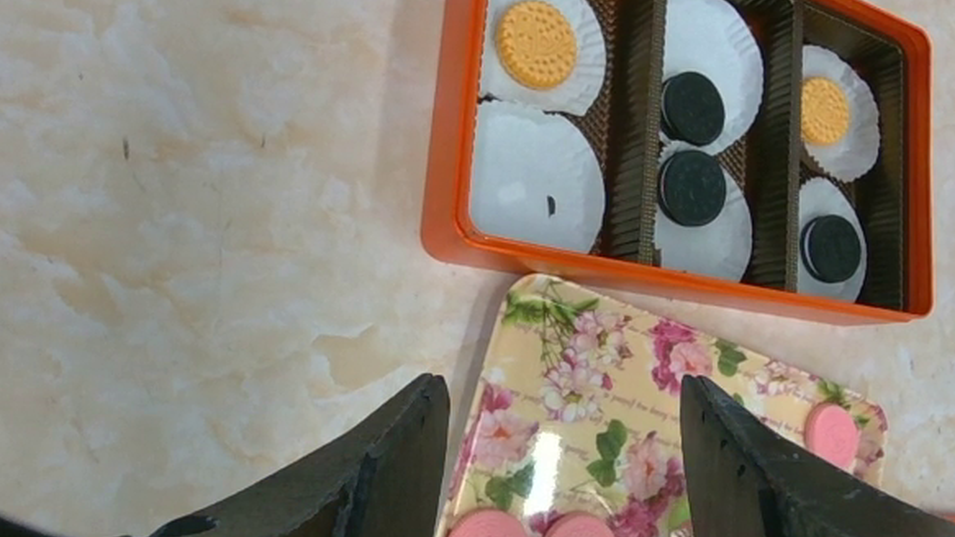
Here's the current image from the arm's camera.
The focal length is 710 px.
The orange box at [675, 277]: how far in front of the fingers, along the direction the hand points? Answer: 16.4 cm
Say whether the orange box at [675, 277] is left of the gripper. (yes/no) Answer: No
